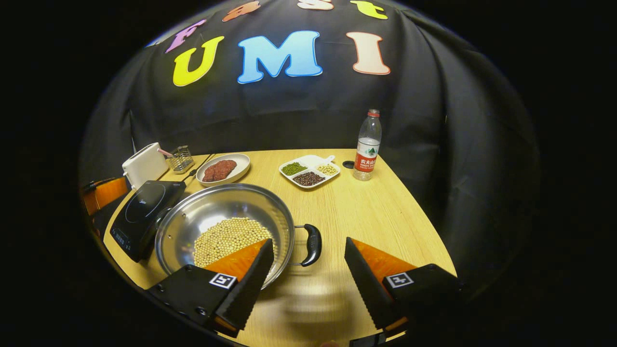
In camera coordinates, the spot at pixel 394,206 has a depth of 34 centimetres.
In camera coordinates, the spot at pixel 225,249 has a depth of 22 centimetres.
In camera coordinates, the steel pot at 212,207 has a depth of 29 centimetres.
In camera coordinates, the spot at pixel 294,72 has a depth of 48 centimetres.
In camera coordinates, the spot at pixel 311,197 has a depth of 39 centimetres.
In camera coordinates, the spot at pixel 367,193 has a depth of 39 centimetres.
